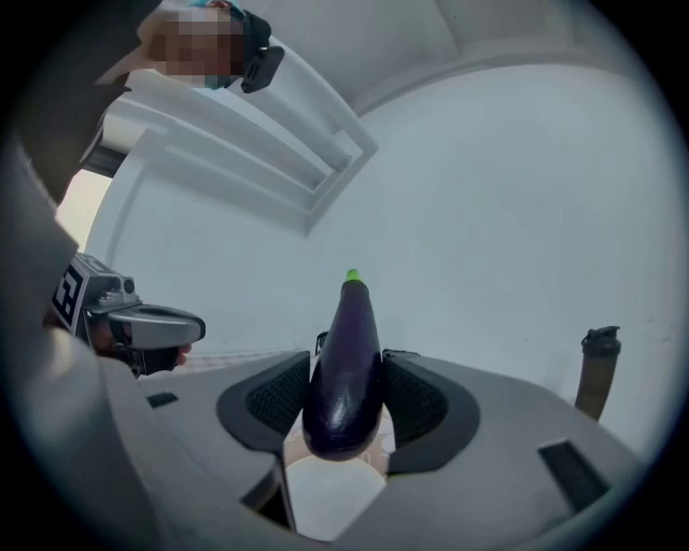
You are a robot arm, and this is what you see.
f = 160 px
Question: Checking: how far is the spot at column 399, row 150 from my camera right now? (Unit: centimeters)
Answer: 68.5 centimeters

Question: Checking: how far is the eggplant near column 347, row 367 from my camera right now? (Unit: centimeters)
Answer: 9.5 centimeters

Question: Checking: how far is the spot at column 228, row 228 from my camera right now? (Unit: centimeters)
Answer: 68.6 centimeters

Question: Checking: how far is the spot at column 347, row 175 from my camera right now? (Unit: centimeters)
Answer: 89.9 centimeters

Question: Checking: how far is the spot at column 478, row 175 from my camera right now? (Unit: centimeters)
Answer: 44.4 centimeters

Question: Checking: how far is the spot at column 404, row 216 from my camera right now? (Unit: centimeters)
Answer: 61.9 centimeters

